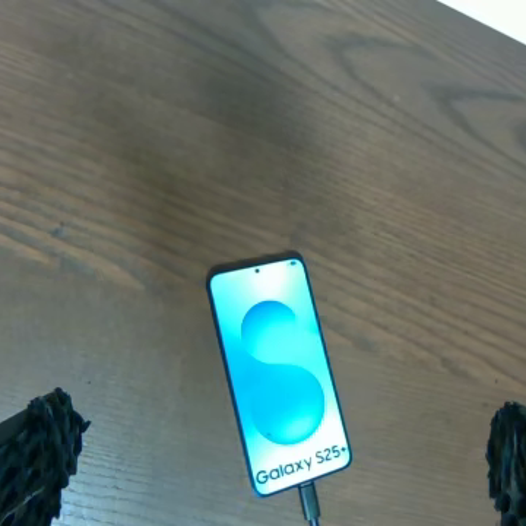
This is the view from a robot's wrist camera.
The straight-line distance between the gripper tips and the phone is 24.4 centimetres.
